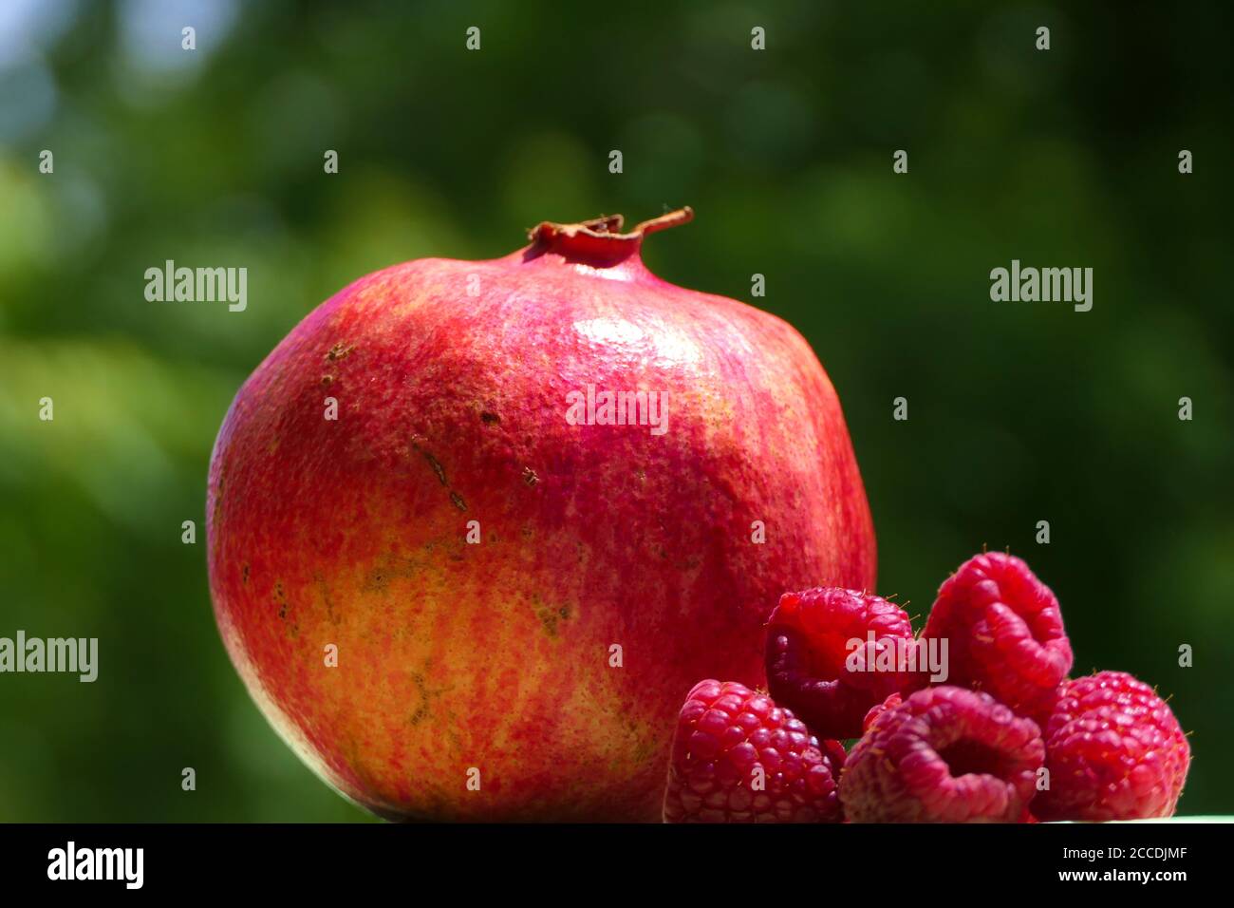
the pomegranate at <523, 525> depth estimate:
10 inches.
the pomegranate at <523, 525> width (real):
3 inches.
measured depth of the raspberry at <944, 761>:
10 inches.
